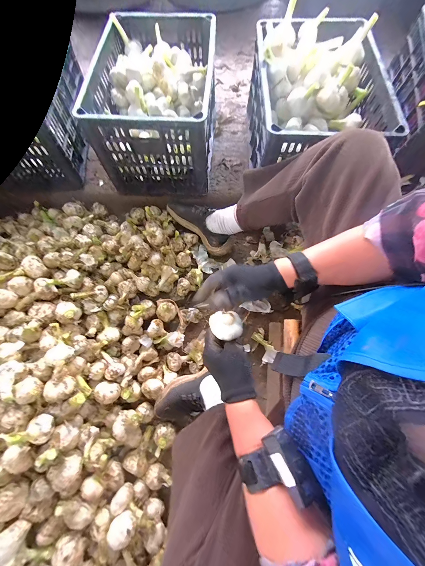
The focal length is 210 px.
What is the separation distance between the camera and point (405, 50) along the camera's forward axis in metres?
0.703

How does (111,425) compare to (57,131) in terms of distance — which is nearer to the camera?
(111,425)

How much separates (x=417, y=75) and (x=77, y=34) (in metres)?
1.383

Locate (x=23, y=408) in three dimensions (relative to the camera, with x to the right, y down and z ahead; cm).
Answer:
(-39.1, 26.2, 43.6)

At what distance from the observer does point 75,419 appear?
49.3 centimetres

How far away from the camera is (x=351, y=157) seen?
37.7 centimetres

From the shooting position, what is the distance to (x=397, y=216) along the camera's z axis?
275mm

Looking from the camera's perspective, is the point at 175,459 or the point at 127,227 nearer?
the point at 175,459

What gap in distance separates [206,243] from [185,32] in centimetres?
64.4

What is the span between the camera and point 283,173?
1.597 feet

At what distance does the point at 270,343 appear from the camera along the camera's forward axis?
59.1 cm

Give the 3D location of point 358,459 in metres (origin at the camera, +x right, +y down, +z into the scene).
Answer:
(0.109, 0.131, 0.156)

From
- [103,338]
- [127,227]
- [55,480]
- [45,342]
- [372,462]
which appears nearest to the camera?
[372,462]

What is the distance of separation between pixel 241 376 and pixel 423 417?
21.6 centimetres

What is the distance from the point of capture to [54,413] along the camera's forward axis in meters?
0.446

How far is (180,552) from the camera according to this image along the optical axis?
0.975ft

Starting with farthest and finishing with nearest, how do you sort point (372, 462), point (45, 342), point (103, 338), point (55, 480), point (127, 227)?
point (127, 227) → point (103, 338) → point (45, 342) → point (55, 480) → point (372, 462)

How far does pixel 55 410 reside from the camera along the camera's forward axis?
0.449 m

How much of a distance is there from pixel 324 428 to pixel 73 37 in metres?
1.665

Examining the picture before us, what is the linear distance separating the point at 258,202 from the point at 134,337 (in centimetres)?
49.0

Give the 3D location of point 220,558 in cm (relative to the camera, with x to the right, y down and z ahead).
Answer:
(1.1, 35.9, 27.3)

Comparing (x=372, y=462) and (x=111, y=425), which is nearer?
(x=372, y=462)

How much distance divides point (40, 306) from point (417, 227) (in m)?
0.740
